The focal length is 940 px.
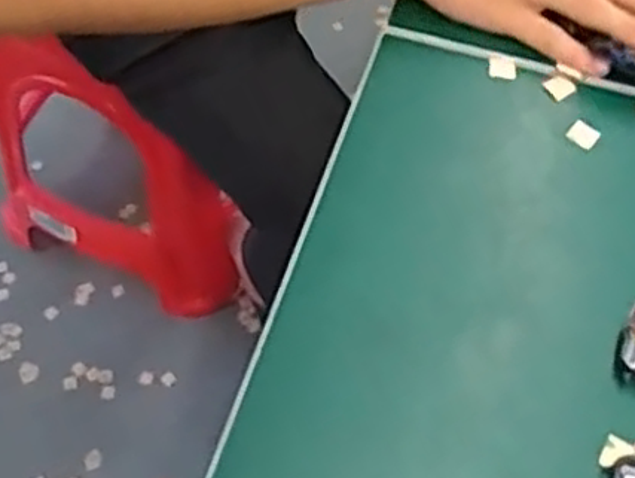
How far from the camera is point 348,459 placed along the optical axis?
0.43 meters

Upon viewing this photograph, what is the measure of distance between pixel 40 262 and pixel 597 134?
36.97 inches

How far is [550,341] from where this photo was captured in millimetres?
464

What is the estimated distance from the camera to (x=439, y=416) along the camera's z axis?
444mm

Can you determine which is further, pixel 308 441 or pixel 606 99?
pixel 606 99

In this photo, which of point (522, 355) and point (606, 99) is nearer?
point (522, 355)

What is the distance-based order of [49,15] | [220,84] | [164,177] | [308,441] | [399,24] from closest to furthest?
[308,441] → [49,15] → [399,24] → [220,84] → [164,177]

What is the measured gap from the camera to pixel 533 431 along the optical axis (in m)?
0.44

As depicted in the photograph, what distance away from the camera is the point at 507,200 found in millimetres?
506

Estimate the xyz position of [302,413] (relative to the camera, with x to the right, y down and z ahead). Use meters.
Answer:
(-0.007, 0.078, 0.440)

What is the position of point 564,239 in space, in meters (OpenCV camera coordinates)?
(0.131, 0.000, 0.496)

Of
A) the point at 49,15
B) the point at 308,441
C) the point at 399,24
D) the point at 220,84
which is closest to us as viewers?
the point at 308,441

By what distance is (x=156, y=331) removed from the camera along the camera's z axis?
1.23 meters

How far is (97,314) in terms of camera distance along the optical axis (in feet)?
4.10

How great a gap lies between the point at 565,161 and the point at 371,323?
15.5 centimetres

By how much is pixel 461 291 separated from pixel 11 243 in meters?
0.96

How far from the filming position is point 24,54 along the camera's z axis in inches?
38.84

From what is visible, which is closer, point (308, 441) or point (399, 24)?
point (308, 441)

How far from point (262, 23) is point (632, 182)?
37.7 centimetres

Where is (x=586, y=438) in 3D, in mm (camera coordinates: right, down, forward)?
(123, 90, 437)

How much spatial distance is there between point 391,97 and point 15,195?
0.82 m

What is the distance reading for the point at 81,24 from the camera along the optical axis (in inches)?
21.15

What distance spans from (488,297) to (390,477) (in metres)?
0.10
